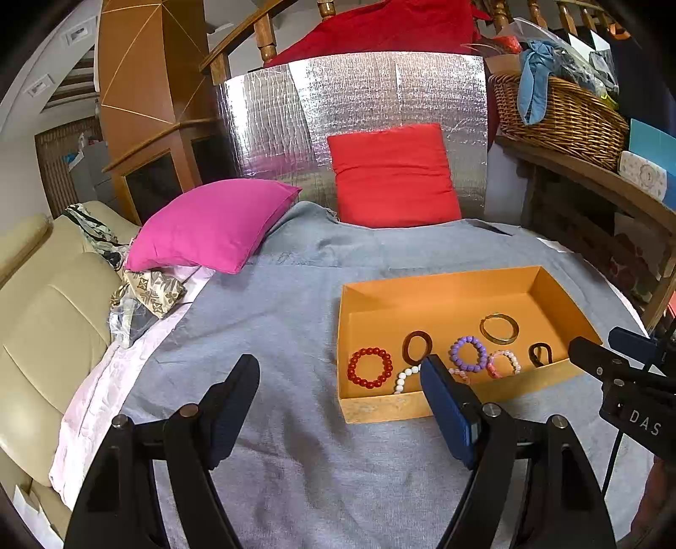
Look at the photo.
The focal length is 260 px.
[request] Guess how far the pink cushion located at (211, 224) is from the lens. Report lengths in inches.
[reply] About 18.3 inches
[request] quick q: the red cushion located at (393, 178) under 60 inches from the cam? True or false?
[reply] True
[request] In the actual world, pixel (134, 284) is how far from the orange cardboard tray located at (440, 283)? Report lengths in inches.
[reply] About 27.7 inches
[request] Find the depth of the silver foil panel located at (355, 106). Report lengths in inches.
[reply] About 29.2 inches
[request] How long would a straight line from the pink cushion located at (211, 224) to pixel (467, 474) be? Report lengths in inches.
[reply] About 22.6 inches
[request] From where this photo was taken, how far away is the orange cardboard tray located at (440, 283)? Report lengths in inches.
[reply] About 15.3 inches
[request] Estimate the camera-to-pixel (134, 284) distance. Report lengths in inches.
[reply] About 20.5 inches
